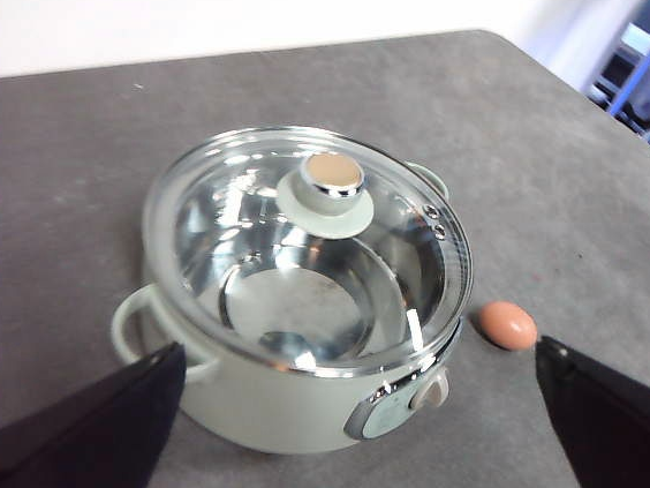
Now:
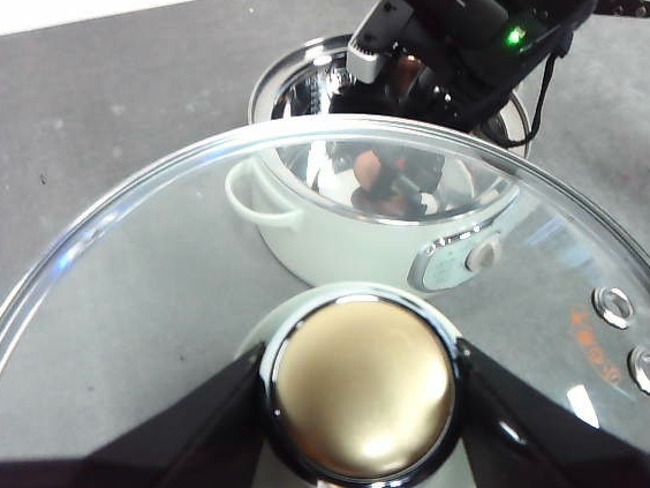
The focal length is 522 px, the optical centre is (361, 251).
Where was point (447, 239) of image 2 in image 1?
[393, 385]
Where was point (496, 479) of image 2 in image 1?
on the gripper
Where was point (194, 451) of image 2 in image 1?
on the gripper
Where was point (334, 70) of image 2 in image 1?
[249, 171]
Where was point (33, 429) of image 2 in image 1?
out of view
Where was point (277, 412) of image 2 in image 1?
moved
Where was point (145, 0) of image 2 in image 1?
[8, 68]
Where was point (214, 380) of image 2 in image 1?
on the gripper
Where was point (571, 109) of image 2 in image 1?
[478, 205]
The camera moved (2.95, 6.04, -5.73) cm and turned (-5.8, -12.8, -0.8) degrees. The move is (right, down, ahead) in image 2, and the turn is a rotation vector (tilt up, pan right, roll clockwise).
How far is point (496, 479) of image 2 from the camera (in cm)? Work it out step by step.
Match in image 1: it moves with the camera, so can't triangulate
Estimated depth ≈ 9.8 cm
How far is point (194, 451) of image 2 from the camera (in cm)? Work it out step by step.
Match in image 1: it moves with the camera, so can't triangulate
Estimated depth ≈ 8.2 cm
